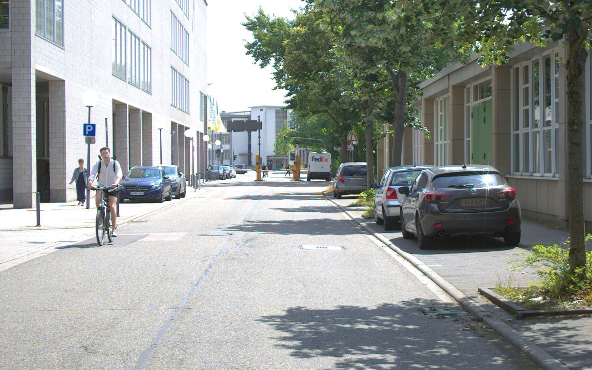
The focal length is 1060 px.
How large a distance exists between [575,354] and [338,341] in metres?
2.02

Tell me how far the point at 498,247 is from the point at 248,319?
915cm

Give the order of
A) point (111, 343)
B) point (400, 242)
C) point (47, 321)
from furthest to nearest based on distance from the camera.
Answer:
point (400, 242), point (47, 321), point (111, 343)

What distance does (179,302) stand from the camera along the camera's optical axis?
1172 cm

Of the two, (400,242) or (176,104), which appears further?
(176,104)

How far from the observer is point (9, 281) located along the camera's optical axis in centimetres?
1418

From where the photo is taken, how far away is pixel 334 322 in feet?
33.8

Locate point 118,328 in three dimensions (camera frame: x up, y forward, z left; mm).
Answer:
(-1367, 9873, 1638)

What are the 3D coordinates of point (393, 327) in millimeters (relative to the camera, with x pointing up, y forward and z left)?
(-1383, 10059, -950)

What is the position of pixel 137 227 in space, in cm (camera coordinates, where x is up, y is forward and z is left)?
(-116, 2654, 393)

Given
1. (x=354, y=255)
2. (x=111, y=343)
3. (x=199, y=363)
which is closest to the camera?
(x=199, y=363)

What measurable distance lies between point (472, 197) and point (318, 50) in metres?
34.4

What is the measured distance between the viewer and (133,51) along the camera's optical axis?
57.1m

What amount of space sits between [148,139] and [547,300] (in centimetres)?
5313

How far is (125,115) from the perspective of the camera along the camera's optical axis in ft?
188

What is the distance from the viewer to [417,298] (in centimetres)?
1238

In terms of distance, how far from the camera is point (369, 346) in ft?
29.7

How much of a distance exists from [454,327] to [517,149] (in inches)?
813

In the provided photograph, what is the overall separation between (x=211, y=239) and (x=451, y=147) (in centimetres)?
2340

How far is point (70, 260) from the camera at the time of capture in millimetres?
17177

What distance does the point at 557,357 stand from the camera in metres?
8.35

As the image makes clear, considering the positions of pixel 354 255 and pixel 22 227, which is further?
pixel 22 227
